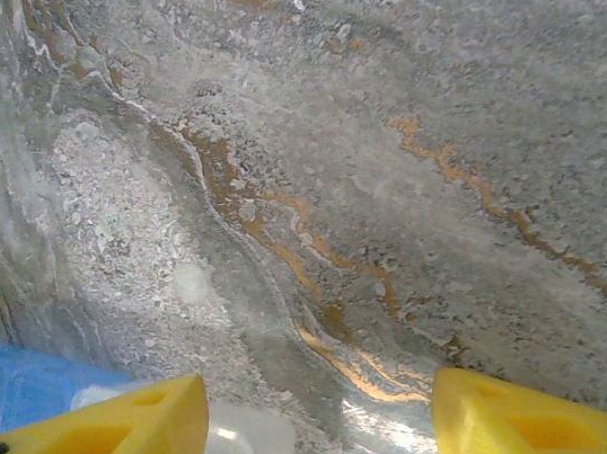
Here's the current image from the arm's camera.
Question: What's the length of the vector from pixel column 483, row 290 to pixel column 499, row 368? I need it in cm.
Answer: 1.7 cm.

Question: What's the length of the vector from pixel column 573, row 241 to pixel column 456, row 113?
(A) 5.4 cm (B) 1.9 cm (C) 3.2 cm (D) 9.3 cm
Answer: (C) 3.2 cm

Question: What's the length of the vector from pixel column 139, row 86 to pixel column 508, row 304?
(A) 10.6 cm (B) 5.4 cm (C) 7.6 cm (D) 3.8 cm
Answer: (A) 10.6 cm

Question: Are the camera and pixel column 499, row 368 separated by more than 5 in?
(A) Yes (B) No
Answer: (B) No

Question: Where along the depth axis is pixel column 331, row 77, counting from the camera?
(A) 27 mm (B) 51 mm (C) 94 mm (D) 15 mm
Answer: (C) 94 mm

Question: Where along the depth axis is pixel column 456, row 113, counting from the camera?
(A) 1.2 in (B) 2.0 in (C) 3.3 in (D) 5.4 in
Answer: (C) 3.3 in

